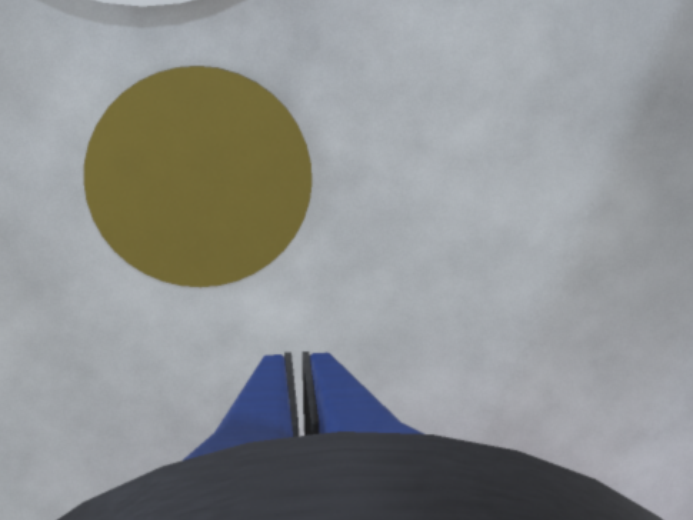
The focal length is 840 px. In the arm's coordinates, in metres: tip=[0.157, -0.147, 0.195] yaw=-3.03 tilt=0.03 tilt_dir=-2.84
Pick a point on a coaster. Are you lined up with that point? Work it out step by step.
Coaster: at (197, 176)
Going straight down, the gripper lands at: (242, 73)
Error right in the image ~ -0.022 m
Error up in the image ~ -0.044 m
Image right, in the arm's axes = (cos(yaw), sin(yaw)) = (cos(-3.03), sin(-3.03)) = (-0.994, -0.111)
Image up, in the arm's axes = (-sin(yaw), cos(yaw)) = (0.111, -0.994)
Move = error right * image right + error up * image up = -0.022 * (-0.994, -0.111) + (-0.044) * (0.111, -0.994) = (0.017, 0.046) m
Goal = tip + move = (0.157, -0.147) + (0.017, 0.046) = (0.174, -0.101) m
Distance to move = sqrt(0.017**2 + 0.046**2) = 0.049 m
Lined up (within 0.02 m)? 0.049 >= 0.02, so no
